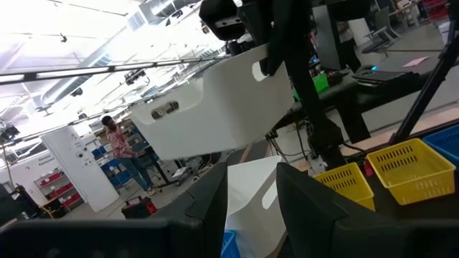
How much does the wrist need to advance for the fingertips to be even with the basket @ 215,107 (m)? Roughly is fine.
Around 0.11 m to go.
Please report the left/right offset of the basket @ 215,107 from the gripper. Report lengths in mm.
Maybe 25 mm to the left.
